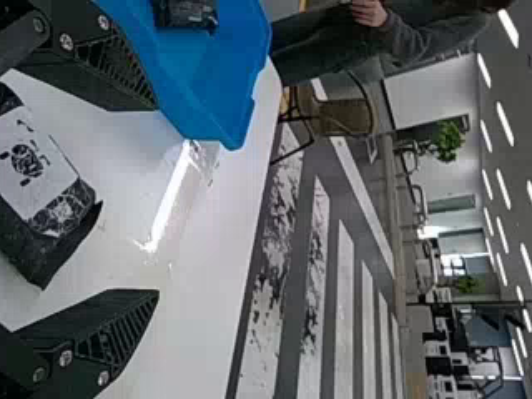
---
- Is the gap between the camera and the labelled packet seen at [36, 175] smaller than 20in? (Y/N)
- Y
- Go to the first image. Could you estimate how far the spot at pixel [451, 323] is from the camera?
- approximately 345.0in
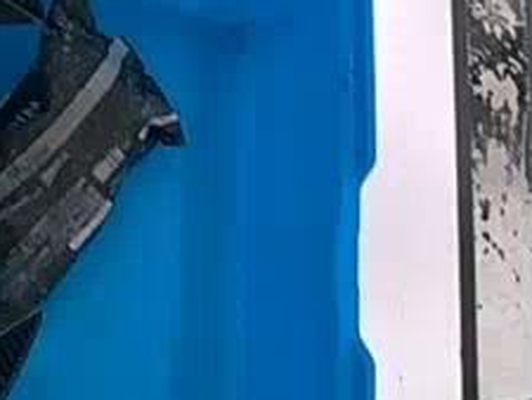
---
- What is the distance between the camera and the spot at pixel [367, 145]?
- approximately 9.7in
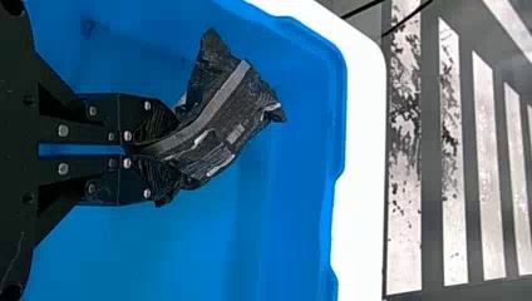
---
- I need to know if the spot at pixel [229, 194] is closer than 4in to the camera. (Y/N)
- N
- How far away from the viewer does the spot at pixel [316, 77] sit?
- approximately 10.2in
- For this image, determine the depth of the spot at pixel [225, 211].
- approximately 10.0in
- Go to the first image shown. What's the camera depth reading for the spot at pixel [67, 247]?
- approximately 12.0in
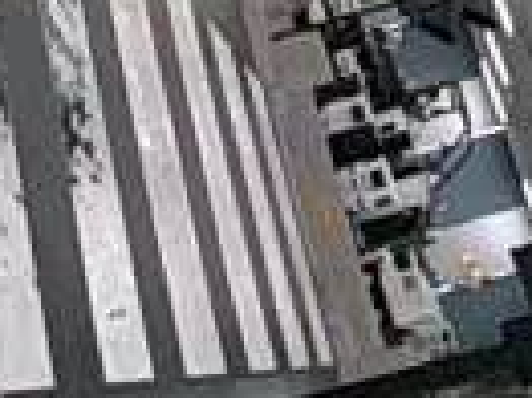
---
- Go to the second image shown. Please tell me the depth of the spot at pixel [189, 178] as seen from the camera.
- approximately 10.8in
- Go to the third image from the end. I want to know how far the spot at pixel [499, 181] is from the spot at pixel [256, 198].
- approximately 70.2in
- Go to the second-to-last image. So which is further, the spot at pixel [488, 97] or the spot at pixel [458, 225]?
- the spot at pixel [488, 97]
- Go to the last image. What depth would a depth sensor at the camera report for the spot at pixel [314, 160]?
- approximately 299.3in
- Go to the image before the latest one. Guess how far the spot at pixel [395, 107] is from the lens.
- approximately 72.1in
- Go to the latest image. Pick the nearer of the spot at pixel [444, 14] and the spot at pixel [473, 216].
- the spot at pixel [444, 14]
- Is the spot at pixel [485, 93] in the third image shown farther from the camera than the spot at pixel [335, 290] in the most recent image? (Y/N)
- N
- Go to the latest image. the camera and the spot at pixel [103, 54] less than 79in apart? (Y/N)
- N
